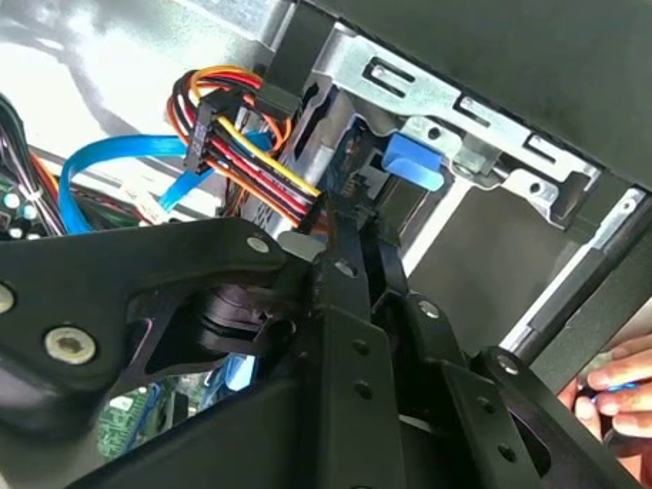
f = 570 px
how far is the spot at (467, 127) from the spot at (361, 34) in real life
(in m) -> My estimate is 0.036 meters.
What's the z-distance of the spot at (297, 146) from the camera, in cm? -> Depth: 19.6 centimeters.
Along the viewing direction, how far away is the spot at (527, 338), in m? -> 0.179 meters, roughly.
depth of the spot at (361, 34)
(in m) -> 0.127 meters or so.
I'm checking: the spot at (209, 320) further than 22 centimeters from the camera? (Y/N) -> N.
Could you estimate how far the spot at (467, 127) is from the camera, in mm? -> Its depth is about 142 millimeters.
